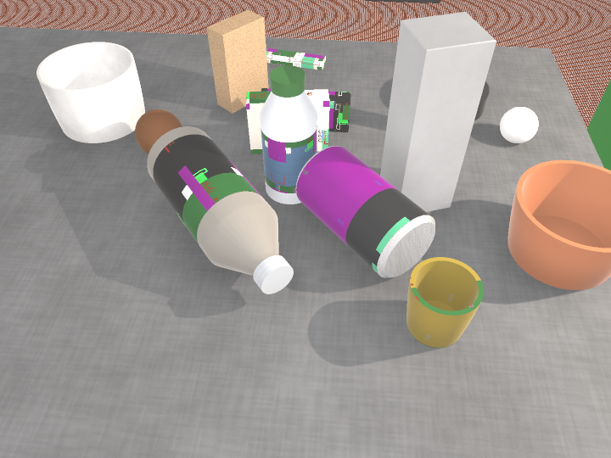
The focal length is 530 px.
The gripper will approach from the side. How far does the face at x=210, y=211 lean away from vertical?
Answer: Roughly 55 degrees.
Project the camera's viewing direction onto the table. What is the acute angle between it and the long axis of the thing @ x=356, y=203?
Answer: Roughly 37 degrees.
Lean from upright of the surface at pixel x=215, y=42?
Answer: Roughly 0 degrees.
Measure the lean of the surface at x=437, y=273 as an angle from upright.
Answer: Roughly 4 degrees.
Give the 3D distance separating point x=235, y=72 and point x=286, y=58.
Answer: Roughly 12 centimetres.
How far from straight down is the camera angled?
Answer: Roughly 43 degrees.
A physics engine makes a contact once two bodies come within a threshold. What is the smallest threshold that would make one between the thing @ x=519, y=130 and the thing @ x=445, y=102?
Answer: Roughly 10 centimetres.
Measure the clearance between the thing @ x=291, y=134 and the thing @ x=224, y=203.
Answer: Roughly 3 centimetres.
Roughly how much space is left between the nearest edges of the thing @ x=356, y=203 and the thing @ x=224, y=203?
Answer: Roughly 4 centimetres.
